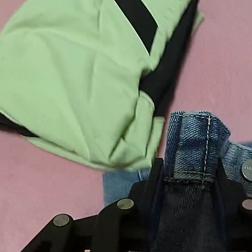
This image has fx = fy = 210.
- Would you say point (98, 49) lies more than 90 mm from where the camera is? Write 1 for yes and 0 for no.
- 1
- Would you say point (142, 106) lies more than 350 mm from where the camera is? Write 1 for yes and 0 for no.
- 0
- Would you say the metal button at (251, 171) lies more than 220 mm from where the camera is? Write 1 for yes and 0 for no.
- 0
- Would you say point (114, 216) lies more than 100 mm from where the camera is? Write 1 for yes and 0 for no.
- 0
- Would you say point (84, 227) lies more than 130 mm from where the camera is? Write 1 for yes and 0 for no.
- 0
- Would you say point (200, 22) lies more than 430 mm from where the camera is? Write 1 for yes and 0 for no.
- 0
